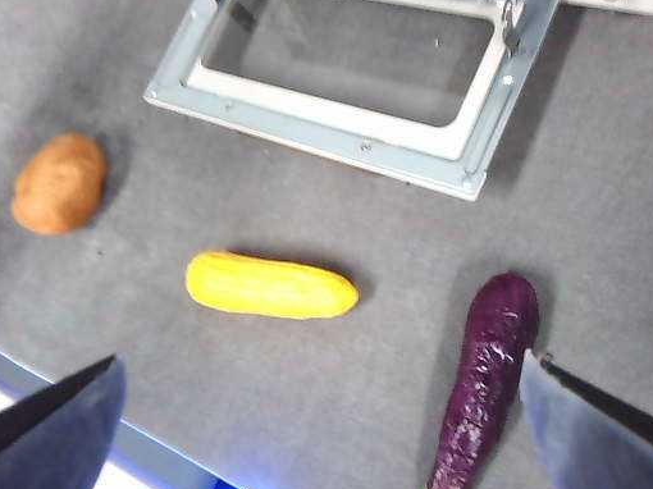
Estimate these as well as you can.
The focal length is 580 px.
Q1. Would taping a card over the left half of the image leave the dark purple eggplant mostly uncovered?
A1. yes

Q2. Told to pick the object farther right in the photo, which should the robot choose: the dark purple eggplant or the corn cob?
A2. the dark purple eggplant

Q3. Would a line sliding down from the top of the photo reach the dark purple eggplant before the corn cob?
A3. no

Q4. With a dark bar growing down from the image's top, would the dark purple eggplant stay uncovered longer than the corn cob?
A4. yes

